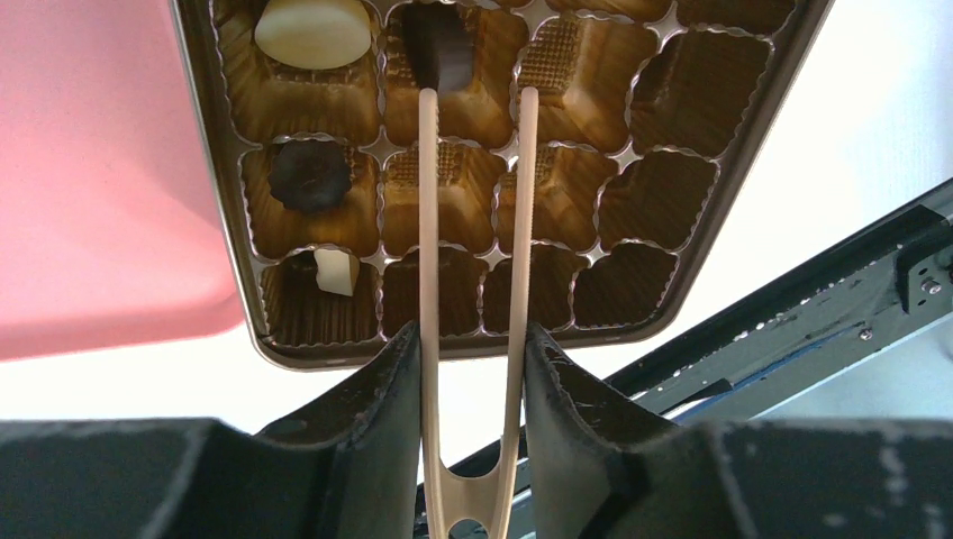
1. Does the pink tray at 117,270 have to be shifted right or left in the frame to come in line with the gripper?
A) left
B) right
B)
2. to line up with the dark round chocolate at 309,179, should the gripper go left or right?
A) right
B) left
B)
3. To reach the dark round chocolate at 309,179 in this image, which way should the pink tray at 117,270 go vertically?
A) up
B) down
A)
